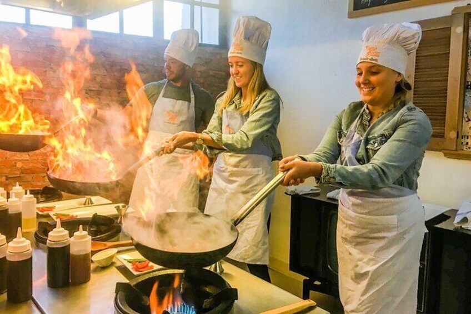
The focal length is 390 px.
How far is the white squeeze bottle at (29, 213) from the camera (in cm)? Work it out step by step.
Opposite edges: (28, 190), (28, 232)
True size ≈ 20.2 cm
Size in the image = 232 − 190 = 42 px
Distance from the camera = focal length × true size ÷ size in the image = 390 × 20.2 ÷ 42 = 187.6 cm
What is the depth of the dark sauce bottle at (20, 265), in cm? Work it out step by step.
Opposite edges: (19, 227), (18, 303)
True size ≈ 23.2 cm
Size in the image = √((19 − 18)² + (303 − 227)²) = 76 px
Distance from the camera = focal length × true size ÷ size in the image = 390 × 23.2 ÷ 76 = 119.1 cm
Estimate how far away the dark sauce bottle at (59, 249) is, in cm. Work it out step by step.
Opposite edges: (58, 218), (58, 288)
True size ≈ 23.1 cm
Size in the image = 288 − 218 = 70 px
Distance from the camera = focal length × true size ÷ size in the image = 390 × 23.1 ÷ 70 = 128.7 cm
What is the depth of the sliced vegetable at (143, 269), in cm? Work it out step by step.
Opposite edges: (133, 268), (153, 266)
True size ≈ 7.6 cm
Size in the image = √((153 − 133)² + (268 − 266)²) = 20 px
Distance from the camera = focal length × true size ÷ size in the image = 390 × 7.6 ÷ 20 = 148.2 cm
